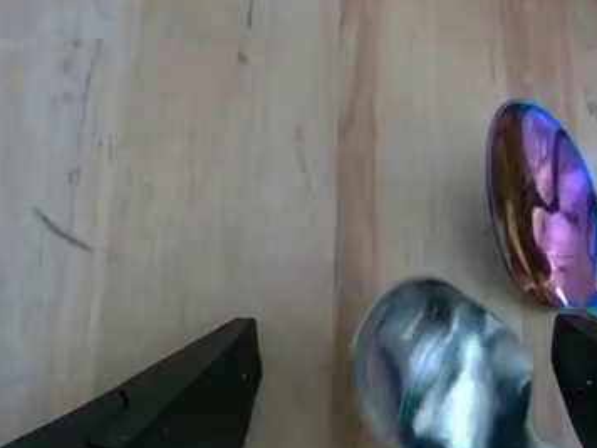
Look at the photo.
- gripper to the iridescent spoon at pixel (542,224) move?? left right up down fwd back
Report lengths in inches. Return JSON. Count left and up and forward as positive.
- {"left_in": -1.1, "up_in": 0.8, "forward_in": 0.3}
